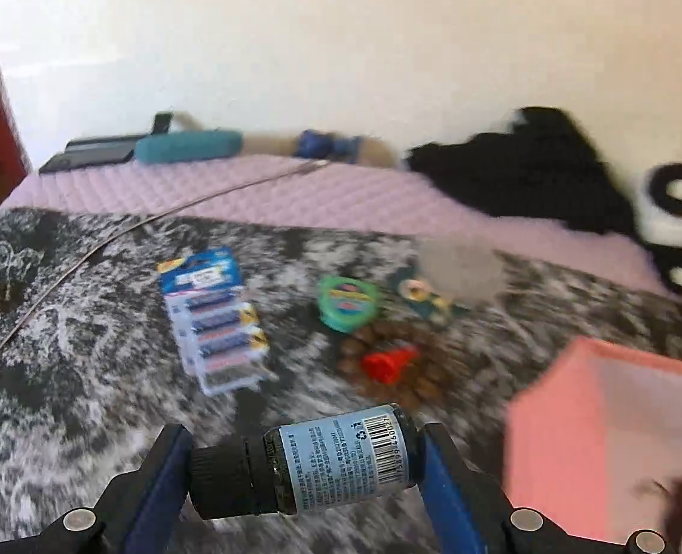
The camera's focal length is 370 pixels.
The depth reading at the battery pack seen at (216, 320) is 0.398 meters.
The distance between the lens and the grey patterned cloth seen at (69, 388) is 0.318 meters.
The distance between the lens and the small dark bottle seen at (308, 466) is 0.094 meters.
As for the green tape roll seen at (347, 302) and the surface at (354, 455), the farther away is the green tape roll seen at (347, 302).
